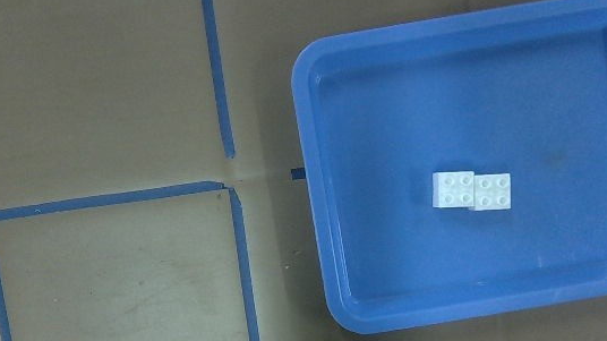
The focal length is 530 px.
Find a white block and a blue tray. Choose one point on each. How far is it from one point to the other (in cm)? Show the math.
White block: pixel (453, 187), depth ≈ 47.8 cm
Blue tray: pixel (526, 91), depth ≈ 48.8 cm
Gap in the image plane ≈ 11.5 cm
Depth gap = 48.8 − 47.8 = 1.0 cm
Total distance = √(gap in the image plane² + depth gap²) = √(11.5² + 1.0²) = 11.5 cm
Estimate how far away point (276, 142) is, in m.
0.494
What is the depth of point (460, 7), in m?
0.482
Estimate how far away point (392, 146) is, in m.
0.493
